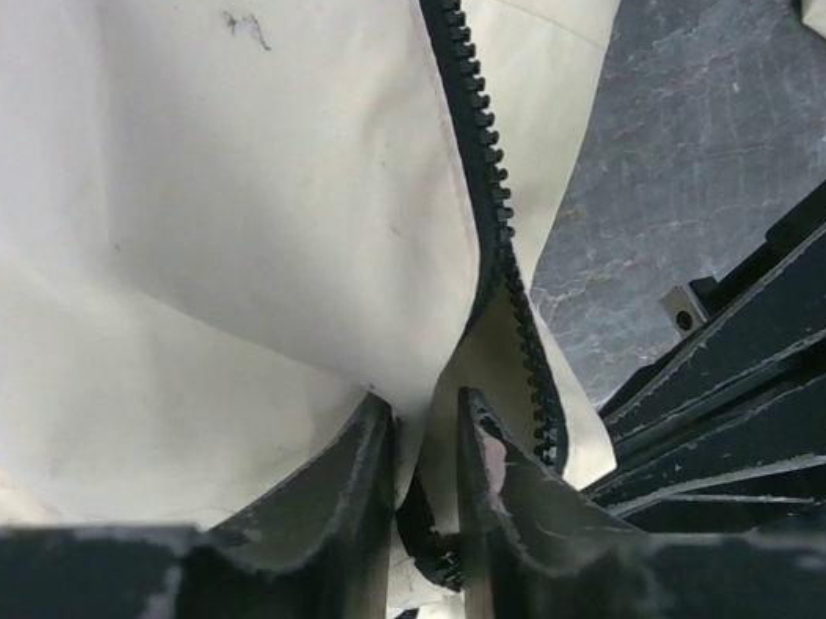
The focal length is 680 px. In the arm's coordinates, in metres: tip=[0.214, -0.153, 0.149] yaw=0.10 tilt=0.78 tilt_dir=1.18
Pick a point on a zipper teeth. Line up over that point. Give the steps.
Zipper teeth: at (489, 184)
Where the gripper would land: (424, 404)
Gap right in the image ≈ 0.003 m
Gap up in the image ≈ 0.047 m
Image right, in the arm's axes = (cos(yaw), sin(yaw)) = (cos(0.10), sin(0.10)) = (0.995, 0.100)
Image up, in the arm's axes = (-sin(yaw), cos(yaw)) = (-0.100, 0.995)
Move = gap right × image right + gap up × image up = 0.003 × (0.995, 0.100) + 0.047 × (-0.100, 0.995) = (-0.002, 0.047) m
Goal = tip + move = (0.214, -0.153) + (-0.002, 0.047) = (0.212, -0.106) m
Length of the move = √((-0.002)² + 0.047²) = 0.047 m
Lined up to begin with (within 0.02 m)? 0.047 ≥ 0.02, so no
